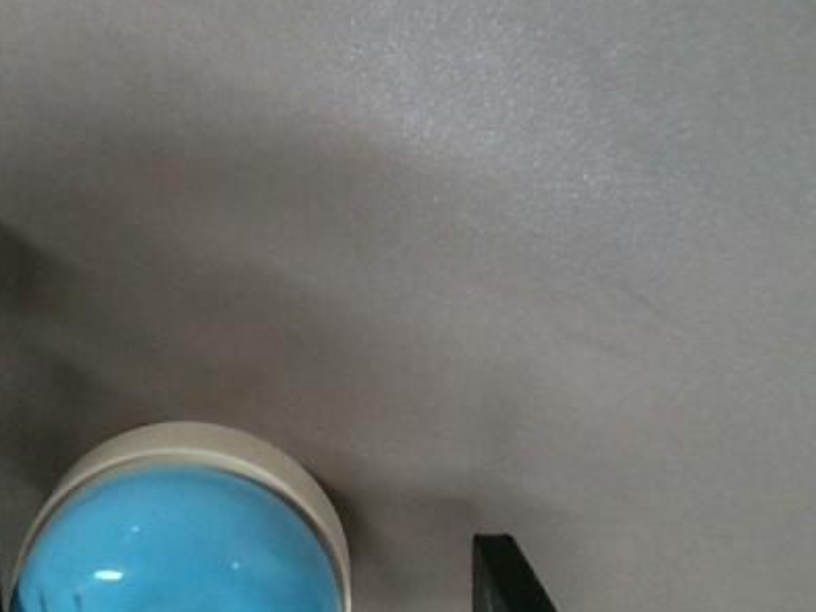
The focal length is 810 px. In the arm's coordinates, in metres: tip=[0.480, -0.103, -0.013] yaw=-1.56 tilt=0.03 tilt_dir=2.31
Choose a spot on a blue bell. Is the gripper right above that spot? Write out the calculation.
Blue bell: at (177, 592)
Where the gripper would land: (236, 552)
Gap right in the picture ≈ -0.006 m
Gap up in the picture ≈ 0.013 m, after correcting for the viewing angle (in raw pixels, the point is below the landing spot)
Picture right, in the arm's axes = (cos(yaw), sin(yaw)) = (cos(-1.56), sin(-1.56)) = (0.011, -1.000)
Picture up, in the arm's axes = (-sin(yaw), cos(yaw)) = (1.000, 0.011)
Move = gap right × picture right + gap up × picture up = -0.006 × (0.011, -1.000) + 0.013 × (1.000, 0.011) = (0.013, 0.006) m
Goal = tip + move = (0.480, -0.103) + (0.013, 0.006) = (0.493, -0.097) m
Length of the move = √(0.013² + 0.006²) = 0.014 m
Lined up (within 0.02 m)? 0.014 < 0.02, so yes
